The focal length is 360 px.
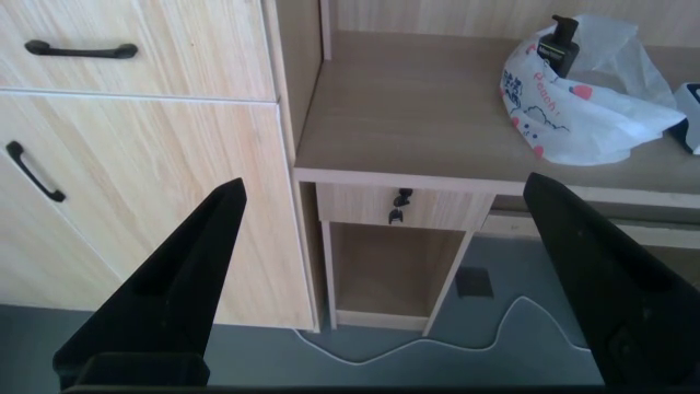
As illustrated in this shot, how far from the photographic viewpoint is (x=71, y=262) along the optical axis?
0.76 metres

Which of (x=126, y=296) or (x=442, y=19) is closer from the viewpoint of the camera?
(x=126, y=296)

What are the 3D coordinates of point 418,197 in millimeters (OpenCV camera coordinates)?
(107, -16, 558)

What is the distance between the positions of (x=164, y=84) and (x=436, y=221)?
443 mm

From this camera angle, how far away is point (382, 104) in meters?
0.61

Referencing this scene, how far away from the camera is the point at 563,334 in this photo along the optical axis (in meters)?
1.02

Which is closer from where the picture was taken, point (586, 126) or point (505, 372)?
point (586, 126)

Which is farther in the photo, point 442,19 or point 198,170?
point 442,19

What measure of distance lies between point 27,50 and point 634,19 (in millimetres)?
1008

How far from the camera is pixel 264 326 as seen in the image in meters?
1.02

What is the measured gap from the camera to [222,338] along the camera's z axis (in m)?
1.00

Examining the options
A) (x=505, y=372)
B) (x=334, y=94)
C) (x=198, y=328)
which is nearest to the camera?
(x=198, y=328)

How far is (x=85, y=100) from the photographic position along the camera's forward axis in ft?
1.47

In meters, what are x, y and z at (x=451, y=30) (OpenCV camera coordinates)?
(0.216, -0.379, 0.755)

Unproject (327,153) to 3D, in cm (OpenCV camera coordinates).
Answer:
(-3.3, -8.1, 53.5)

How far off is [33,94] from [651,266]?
61.0 centimetres

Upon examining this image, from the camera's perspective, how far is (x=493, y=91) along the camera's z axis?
64.3cm

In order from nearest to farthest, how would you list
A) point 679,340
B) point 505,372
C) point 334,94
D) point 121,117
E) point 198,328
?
point 679,340 < point 198,328 < point 121,117 < point 334,94 < point 505,372

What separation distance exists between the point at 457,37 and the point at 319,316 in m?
0.74

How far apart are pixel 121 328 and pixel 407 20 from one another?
0.81m

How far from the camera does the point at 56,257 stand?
0.75 metres

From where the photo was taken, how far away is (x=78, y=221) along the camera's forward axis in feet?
2.11

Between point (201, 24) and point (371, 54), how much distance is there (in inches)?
16.28
